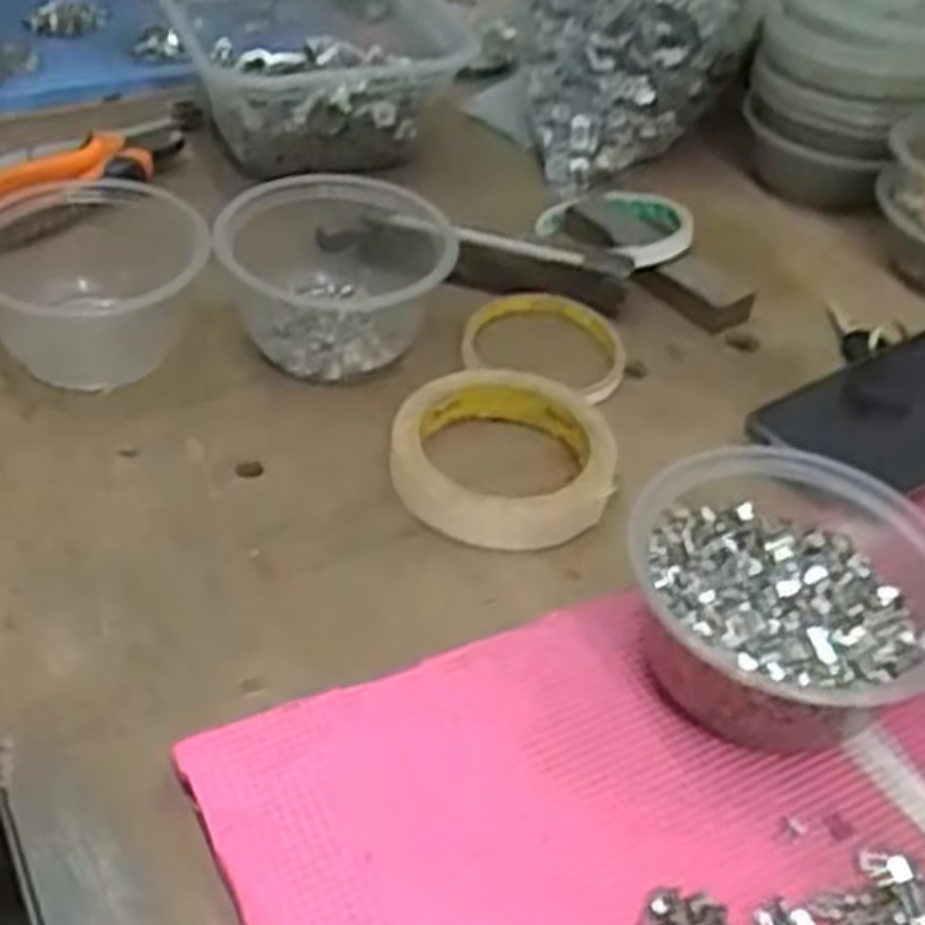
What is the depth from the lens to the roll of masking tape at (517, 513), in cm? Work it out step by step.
Edges: (388, 457), (618, 457)
Real size across the view ≈ 10.4 cm
Size in the image = 618 − 388 = 230 px
Focal length ≈ 1200 px
Distance = focal length × real size / size in the image = 1200 × 10.4 / 230 = 54.3 cm
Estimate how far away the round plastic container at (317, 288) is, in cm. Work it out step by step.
Edges: (214, 253), (459, 253)
Real size across the view ≈ 12.5 cm
Size in the image = 459 − 214 = 245 px
Distance = focal length × real size / size in the image = 1200 × 12.5 / 245 = 61.2 cm
